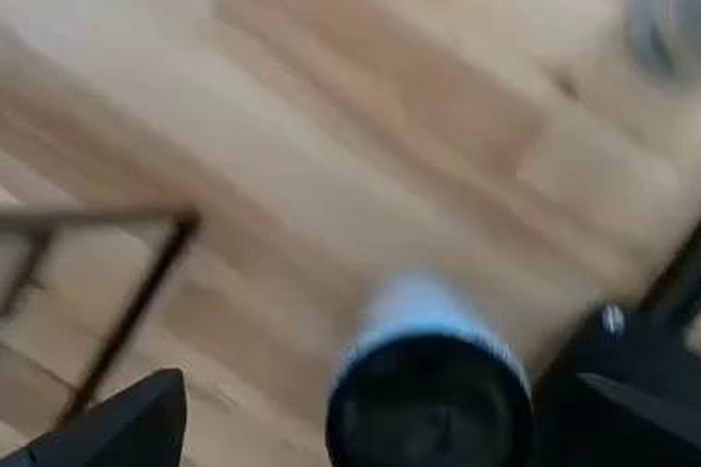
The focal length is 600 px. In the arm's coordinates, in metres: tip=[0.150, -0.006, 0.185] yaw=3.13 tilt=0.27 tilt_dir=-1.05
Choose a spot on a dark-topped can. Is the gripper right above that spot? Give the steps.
Dark-topped can: pixel (430, 419)
Going straight down, the gripper lands at: (411, 277)
Error right in the image ≈ 0.008 m
Error up in the image ≈ -0.023 m
Image right, in the arm's axes = (cos(yaw), sin(yaw)) = (cos(3.13), sin(3.13)) = (-1.000, 0.012)
Image up, in the arm's axes = (-sin(yaw), cos(yaw)) = (-0.012, -1.000)
Move = error right × image right + error up × image up = 0.008 × (-1.000, 0.012) + (-0.023) × (-0.012, -1.000) = (-0.008, 0.023) m
Target = tip + move = (0.150, -0.006) + (-0.008, 0.023) = (0.142, 0.017) m
Length of the move = √((-0.008)² + 0.023²) = 0.024 m
Lined up (within 0.02 m)? 0.024 ≥ 0.02, so no
